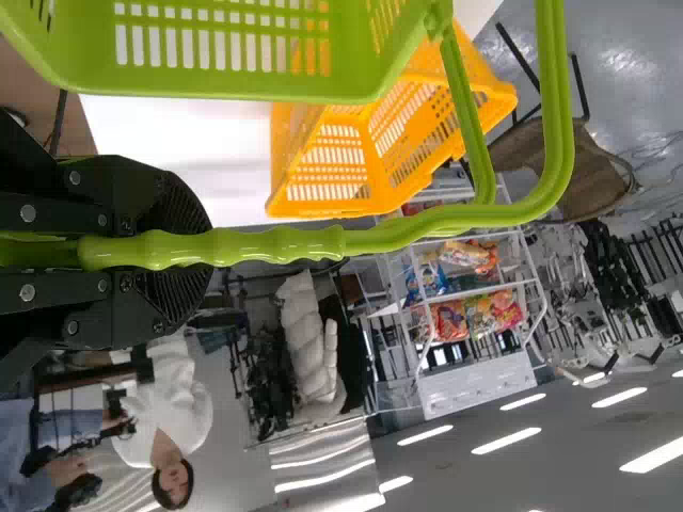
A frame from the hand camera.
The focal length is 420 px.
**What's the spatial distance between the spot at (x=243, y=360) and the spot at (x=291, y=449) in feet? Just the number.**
3.2

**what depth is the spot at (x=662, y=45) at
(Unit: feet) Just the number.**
6.7

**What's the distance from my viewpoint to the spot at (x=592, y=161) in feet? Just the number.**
6.1

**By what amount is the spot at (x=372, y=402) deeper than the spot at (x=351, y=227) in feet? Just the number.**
2.5

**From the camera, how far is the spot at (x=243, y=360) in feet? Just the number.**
12.4

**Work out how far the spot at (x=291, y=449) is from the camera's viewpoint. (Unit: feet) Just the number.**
12.8

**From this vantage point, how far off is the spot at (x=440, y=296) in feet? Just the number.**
6.5

